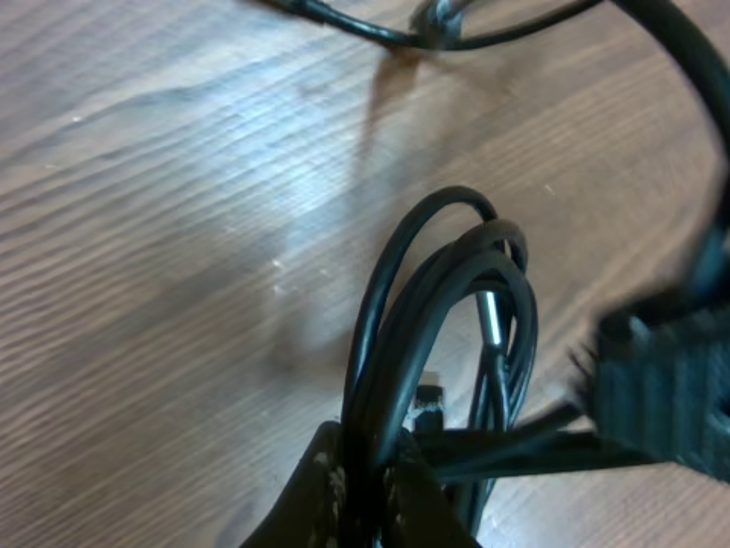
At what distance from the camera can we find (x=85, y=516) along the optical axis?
0.19m

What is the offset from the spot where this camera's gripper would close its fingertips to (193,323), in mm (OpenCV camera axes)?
(-67, -15, 99)

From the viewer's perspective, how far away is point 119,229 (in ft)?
0.60

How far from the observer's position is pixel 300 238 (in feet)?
0.66

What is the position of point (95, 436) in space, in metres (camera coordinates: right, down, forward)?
(-0.102, 0.062, 0.188)

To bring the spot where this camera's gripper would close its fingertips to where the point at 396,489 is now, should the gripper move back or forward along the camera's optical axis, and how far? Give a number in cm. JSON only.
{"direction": "back", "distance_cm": 2.8}

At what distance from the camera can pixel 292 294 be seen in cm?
20.3

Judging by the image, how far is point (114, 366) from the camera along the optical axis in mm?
188

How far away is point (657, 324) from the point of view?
68mm

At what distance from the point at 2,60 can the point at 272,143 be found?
95 mm

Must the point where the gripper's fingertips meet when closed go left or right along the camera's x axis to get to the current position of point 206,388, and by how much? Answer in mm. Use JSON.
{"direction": "left", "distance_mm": 64}

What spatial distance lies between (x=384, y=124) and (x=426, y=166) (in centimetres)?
2.6

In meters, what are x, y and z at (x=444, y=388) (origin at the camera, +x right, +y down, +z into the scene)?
(0.036, 0.052, 0.224)

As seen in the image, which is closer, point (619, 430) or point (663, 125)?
point (619, 430)

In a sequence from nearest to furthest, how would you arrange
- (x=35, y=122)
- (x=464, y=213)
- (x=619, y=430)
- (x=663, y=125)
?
1. (x=619, y=430)
2. (x=35, y=122)
3. (x=464, y=213)
4. (x=663, y=125)

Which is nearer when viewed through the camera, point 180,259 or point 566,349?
point 180,259

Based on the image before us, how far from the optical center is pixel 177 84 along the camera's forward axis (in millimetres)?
185

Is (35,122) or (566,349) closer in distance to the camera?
(35,122)

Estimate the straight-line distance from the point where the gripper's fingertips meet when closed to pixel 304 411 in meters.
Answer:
0.12

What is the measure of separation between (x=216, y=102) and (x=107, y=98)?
3.8 cm

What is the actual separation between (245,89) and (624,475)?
26.1 centimetres

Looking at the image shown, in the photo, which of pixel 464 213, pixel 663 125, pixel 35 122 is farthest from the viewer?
pixel 663 125

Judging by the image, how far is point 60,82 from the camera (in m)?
0.18

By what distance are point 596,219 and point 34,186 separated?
0.780ft

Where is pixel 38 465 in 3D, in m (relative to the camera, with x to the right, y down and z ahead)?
(-0.121, 0.071, 0.184)

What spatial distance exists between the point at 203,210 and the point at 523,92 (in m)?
0.15

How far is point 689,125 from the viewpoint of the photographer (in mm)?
246
